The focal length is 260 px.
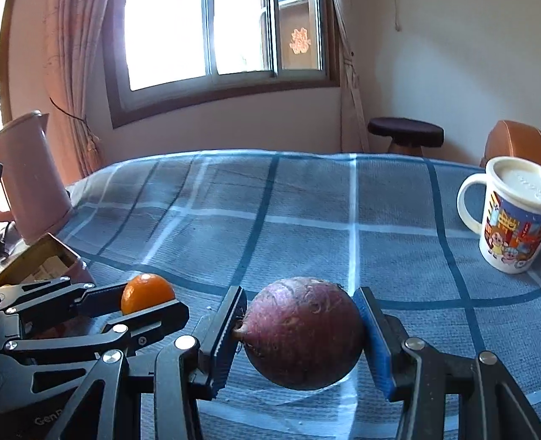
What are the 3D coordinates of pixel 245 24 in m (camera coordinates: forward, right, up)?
(1.344, -0.200, 1.271)

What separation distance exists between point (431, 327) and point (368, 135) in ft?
7.578

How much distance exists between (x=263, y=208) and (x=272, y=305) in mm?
222

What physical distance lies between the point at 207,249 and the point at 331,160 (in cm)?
18.9

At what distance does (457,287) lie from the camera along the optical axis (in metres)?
0.181

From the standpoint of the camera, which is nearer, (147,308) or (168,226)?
(147,308)

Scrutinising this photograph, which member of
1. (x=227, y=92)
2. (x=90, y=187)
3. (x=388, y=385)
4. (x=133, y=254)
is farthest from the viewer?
(x=227, y=92)

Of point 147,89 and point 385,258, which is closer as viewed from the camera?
point 385,258

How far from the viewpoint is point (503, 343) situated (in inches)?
4.72

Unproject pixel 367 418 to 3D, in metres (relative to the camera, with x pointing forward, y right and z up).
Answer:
(0.107, 0.051, -0.112)

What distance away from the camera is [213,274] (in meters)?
0.238

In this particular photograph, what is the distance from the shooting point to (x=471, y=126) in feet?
5.164

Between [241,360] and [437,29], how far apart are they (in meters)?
2.485

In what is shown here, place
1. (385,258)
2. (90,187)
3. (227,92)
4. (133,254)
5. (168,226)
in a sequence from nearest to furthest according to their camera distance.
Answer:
(385,258) < (133,254) < (168,226) < (90,187) < (227,92)

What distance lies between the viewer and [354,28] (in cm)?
173.3

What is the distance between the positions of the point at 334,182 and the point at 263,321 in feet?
0.811

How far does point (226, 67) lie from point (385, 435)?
170.4cm

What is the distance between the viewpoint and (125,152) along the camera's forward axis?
106.3 centimetres

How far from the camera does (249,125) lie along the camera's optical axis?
1539 millimetres

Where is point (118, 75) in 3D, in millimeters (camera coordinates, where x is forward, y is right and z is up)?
(913, -720, 659)

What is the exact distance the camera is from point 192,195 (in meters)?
0.342

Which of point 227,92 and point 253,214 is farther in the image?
point 227,92

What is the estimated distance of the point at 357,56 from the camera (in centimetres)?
197.9
